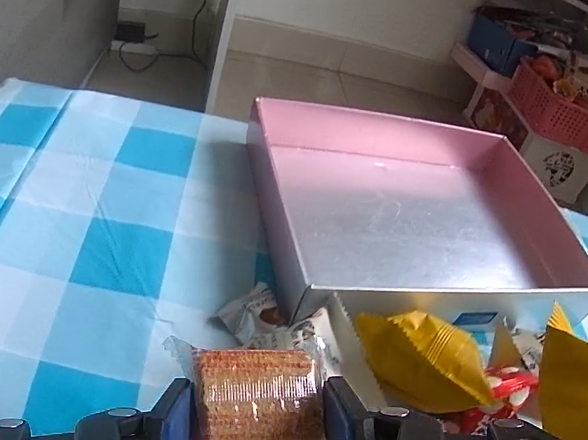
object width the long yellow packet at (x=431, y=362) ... 5 centimetres
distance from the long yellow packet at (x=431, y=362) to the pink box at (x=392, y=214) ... 21 centimetres
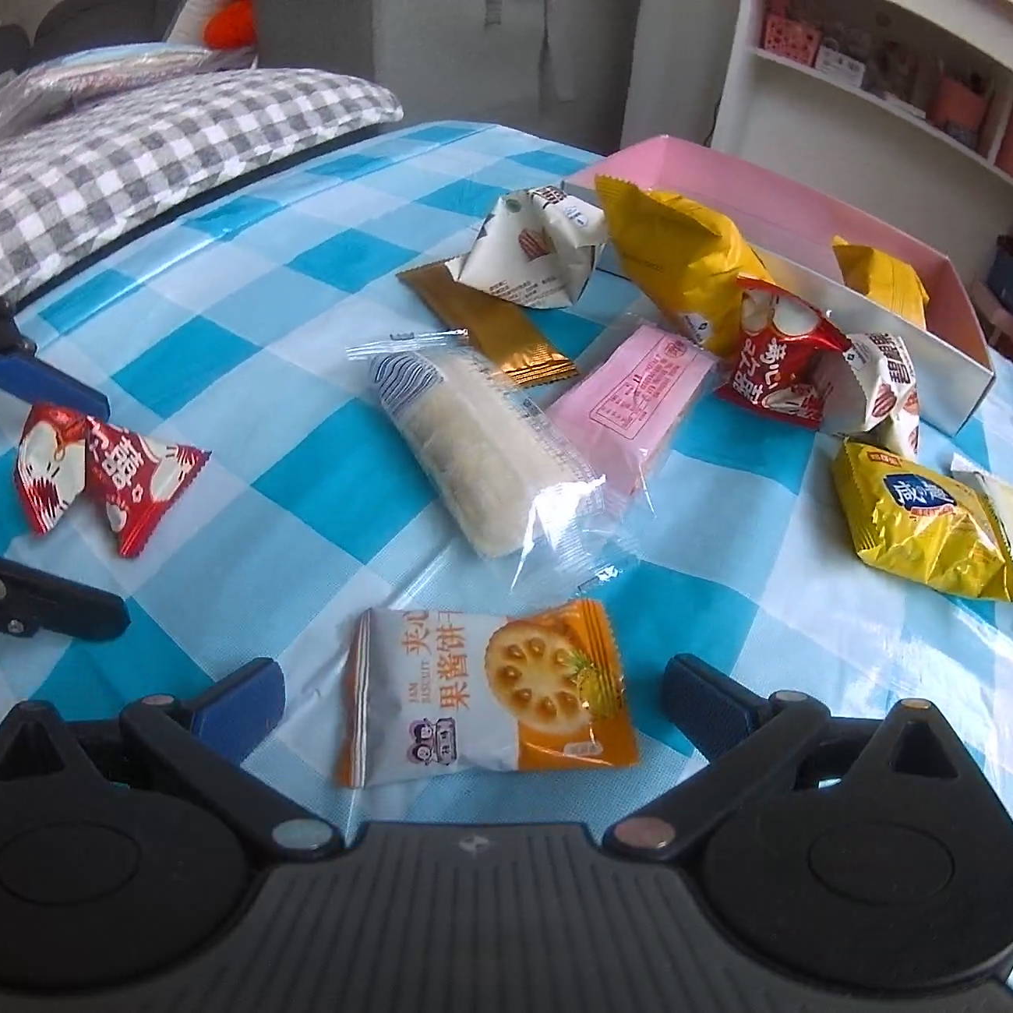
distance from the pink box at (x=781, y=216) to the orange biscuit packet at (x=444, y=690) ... 43 centimetres
